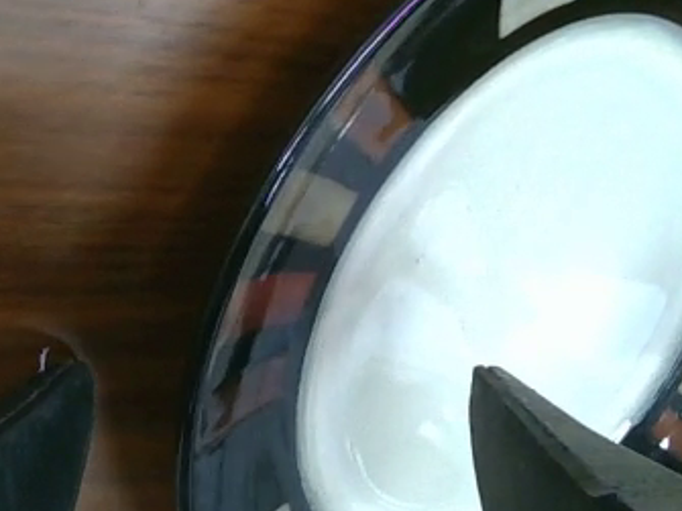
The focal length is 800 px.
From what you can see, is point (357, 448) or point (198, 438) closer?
point (198, 438)

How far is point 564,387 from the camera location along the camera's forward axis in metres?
0.234

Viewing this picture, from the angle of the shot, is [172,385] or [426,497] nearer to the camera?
[172,385]

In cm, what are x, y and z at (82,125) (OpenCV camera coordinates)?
(-4.3, -2.2, 13.0)

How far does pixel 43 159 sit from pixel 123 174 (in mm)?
14

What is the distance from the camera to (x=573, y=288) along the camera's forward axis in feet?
0.709

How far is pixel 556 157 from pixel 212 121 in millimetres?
87

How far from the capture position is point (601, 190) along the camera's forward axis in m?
0.205

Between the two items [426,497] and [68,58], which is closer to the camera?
[68,58]

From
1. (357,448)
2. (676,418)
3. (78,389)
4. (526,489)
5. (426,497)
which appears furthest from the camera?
(676,418)

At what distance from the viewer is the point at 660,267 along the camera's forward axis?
23.8cm

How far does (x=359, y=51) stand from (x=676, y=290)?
0.166m

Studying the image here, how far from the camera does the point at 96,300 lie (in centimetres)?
14.5

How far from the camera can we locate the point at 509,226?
190 mm

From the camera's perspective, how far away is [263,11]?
14.1 centimetres

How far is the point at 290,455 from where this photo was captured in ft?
0.550

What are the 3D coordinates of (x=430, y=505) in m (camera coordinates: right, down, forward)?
(0.024, 0.067, 0.215)

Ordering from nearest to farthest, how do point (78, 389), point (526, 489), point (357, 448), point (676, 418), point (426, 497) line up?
point (526, 489)
point (78, 389)
point (357, 448)
point (426, 497)
point (676, 418)

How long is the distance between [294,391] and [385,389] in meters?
0.032

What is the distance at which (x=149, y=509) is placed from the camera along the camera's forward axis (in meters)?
0.174

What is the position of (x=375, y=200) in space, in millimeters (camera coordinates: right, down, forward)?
(7, -11, 155)

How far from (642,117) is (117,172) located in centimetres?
13.2

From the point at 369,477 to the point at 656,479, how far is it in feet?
0.356
